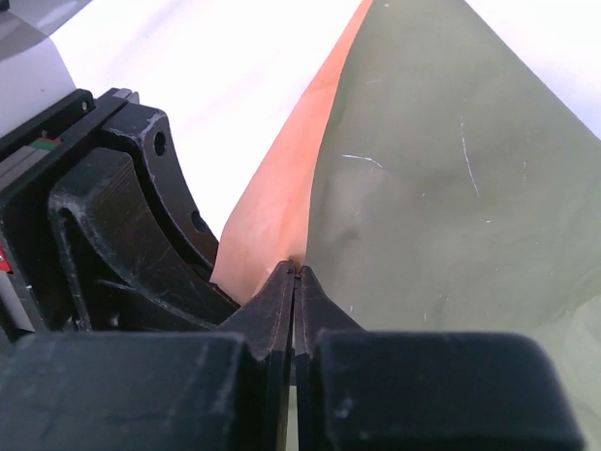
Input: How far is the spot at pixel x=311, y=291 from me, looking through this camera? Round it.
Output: Roughly 4 in.
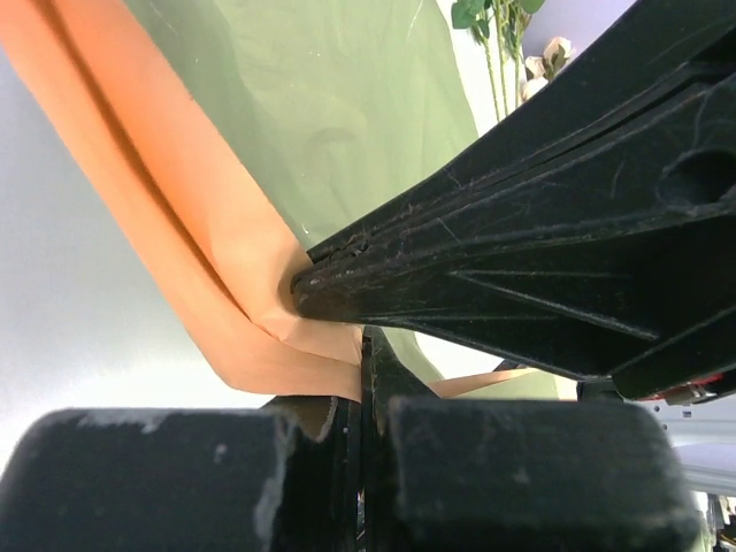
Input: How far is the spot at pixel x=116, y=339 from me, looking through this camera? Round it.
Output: Roughly 8 in.
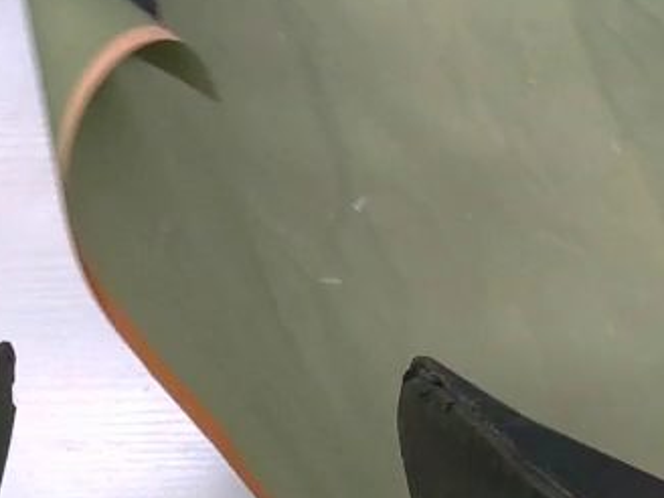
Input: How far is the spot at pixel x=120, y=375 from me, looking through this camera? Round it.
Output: Roughly 12 in.
